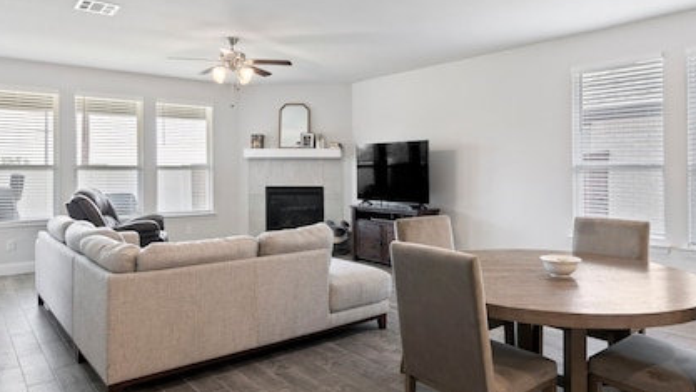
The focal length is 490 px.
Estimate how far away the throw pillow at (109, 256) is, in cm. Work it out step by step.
Endpoints: (79, 245), (136, 262)
Physical size ≈ 33.5 cm
Apparent size = √((136 - 79)² + (262 - 245)²) = 59 px
Distance from the camera = focal length × physical size / apparent size = 490 × 33.5 / 59 = 278.2 cm
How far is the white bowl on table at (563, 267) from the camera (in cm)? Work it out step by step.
Endpoints: (540, 260), (581, 260)
Physical size ≈ 20.2 cm
Apparent size = 581 - 540 = 41 px
Distance from the camera = focal length × physical size / apparent size = 490 × 20.2 / 41 = 241.4 cm
